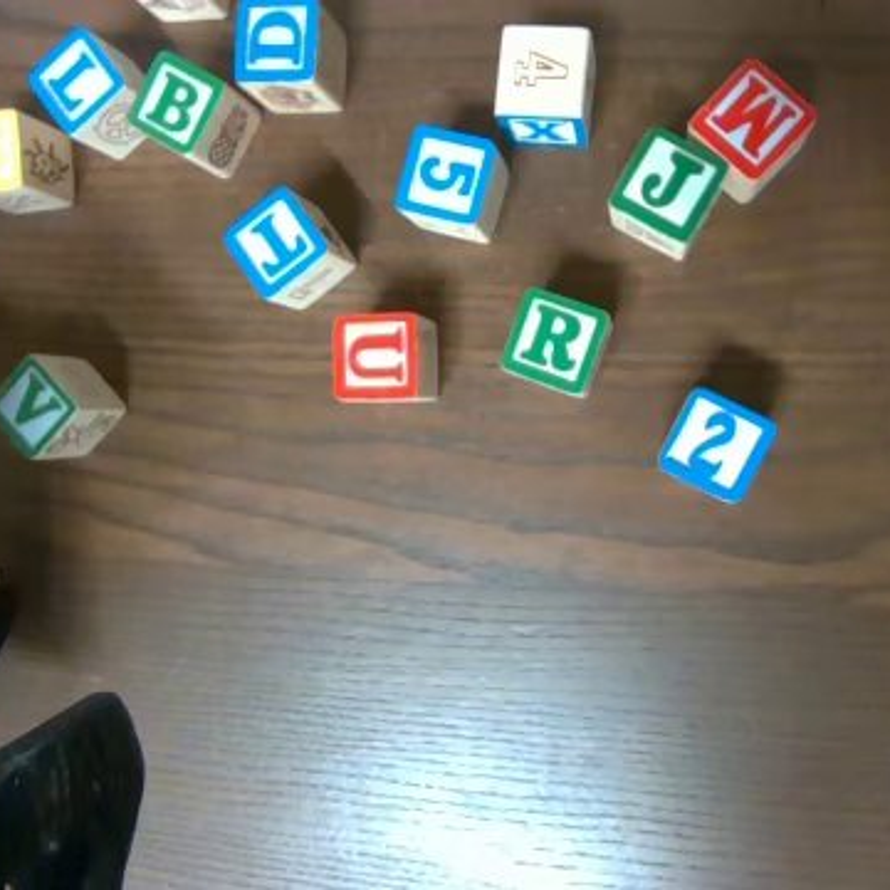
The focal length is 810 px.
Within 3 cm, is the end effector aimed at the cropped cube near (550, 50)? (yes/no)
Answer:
no
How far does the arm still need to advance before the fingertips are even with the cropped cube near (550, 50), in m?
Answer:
Still 0.23 m.
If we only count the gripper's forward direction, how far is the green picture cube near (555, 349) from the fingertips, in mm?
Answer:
187 mm in the pointing direction.
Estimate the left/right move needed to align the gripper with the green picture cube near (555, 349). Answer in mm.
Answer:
My estimate is 12 mm to the right.
